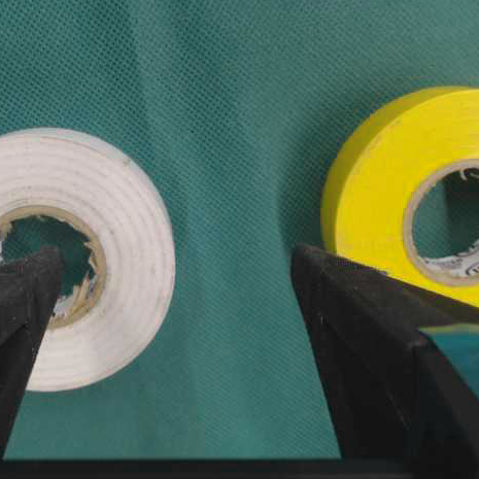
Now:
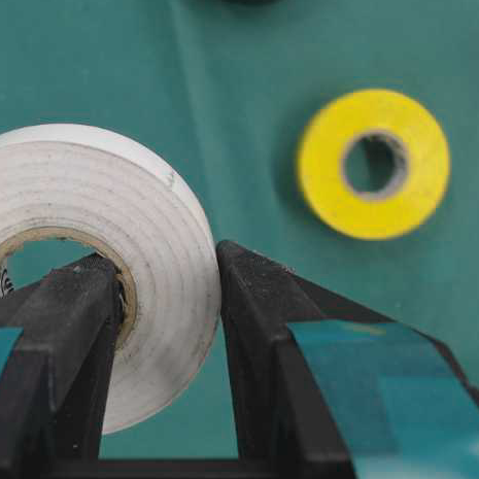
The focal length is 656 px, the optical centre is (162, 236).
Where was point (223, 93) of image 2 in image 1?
[201, 72]
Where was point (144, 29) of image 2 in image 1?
out of view
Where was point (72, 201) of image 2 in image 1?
moved
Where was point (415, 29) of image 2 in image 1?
out of view
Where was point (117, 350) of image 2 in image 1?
moved
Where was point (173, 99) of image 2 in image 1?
[111, 81]
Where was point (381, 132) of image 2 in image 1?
out of view
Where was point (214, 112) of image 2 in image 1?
[185, 107]
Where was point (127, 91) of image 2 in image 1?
[26, 63]
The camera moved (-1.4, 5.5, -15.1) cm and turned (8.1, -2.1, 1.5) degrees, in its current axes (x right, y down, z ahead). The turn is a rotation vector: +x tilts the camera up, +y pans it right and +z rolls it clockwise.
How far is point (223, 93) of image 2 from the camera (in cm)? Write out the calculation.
Same point in image 1: (201, 72)
Lens distortion: small
Without the rotation = (201, 72) rotated by (-8.1, 2.1, -1.5) degrees = (221, 166)
Parallax in y = 166 - 93 = 73 px
Pixels from centre = 166 - 236 = -70 px
Depth = (focal length × move down - pixels from centre × move ahead) / parallax = (656 × 5.5 - (-70) × (-15.1)) / 73 = (3608 - 1057) / 73 = 2551 / 73 = 34.9 cm
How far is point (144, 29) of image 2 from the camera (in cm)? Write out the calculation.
Same point in image 1: out of view, so can't triangulate
Depth by eye ≈ 34.2 cm
